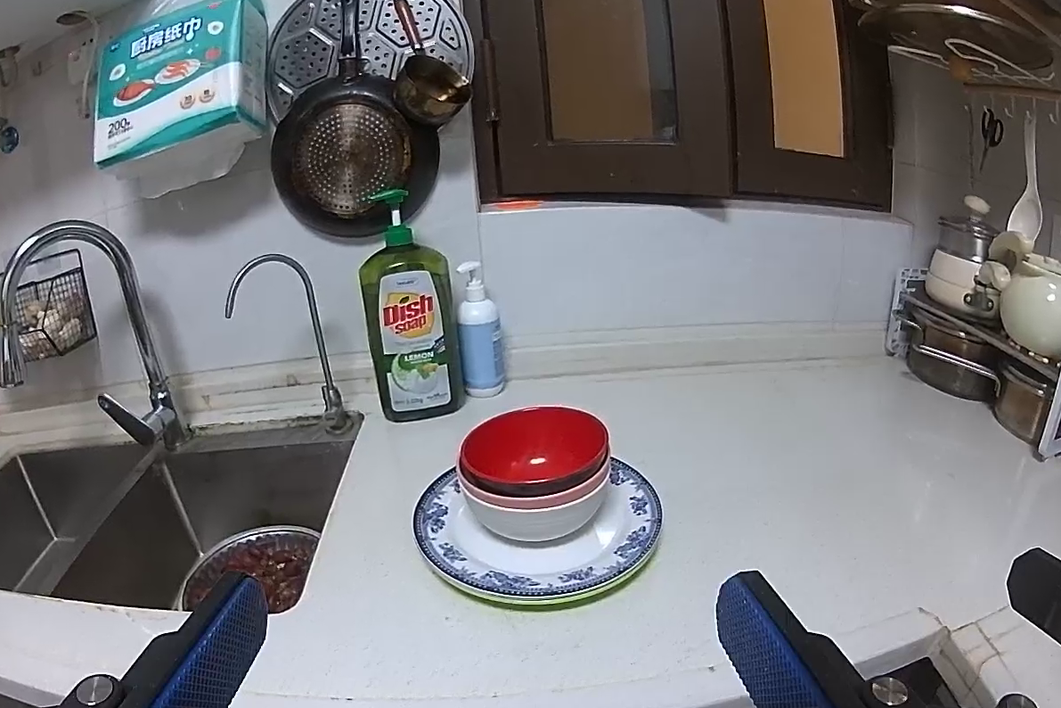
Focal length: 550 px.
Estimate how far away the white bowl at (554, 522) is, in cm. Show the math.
True size ≈ 9.9 cm
Edge pixels: (471, 510), (598, 510)
Size in the image = 598 − 471 = 127 px
Depth = focal length × true size ÷ size in the image = 550 × 9.9 ÷ 127 = 42.9 cm
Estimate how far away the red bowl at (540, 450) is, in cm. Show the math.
True size ≈ 12.1 cm
Edge pixels: (459, 457), (607, 446)
Size in the image = √((607 − 459)² + (457 − 446)²) = 148 px
Depth = focal length × true size ÷ size in the image = 550 × 12.1 ÷ 148 = 45.0 cm
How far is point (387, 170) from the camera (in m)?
0.624
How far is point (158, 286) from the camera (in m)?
0.714
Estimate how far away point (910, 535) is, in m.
0.401
